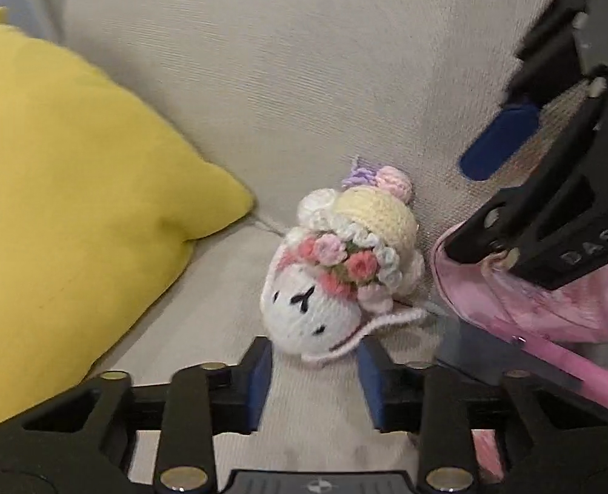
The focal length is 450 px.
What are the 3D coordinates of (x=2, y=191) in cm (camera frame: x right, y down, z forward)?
(-18.5, -3.3, 23.1)

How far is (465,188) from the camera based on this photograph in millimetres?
206

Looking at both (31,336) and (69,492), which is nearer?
(69,492)

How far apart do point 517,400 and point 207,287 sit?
23.4 centimetres

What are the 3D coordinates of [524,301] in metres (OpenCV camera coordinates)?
(0.105, 0.026, 0.196)

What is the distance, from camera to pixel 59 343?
24.5 centimetres

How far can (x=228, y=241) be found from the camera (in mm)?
308

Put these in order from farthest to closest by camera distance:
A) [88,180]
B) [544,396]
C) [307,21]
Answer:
[88,180]
[307,21]
[544,396]

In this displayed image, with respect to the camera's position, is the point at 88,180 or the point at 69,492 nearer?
the point at 69,492

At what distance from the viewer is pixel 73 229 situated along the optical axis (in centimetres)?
25.1

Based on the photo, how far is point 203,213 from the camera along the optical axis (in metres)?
0.300

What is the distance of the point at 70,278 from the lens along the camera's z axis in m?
0.250

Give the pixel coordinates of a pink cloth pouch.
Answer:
[589,308]

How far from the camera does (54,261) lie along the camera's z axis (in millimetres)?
243

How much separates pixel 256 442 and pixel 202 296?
102mm

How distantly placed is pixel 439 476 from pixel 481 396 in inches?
1.28

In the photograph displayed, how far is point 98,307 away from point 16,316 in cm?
5.4

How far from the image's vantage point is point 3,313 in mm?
221
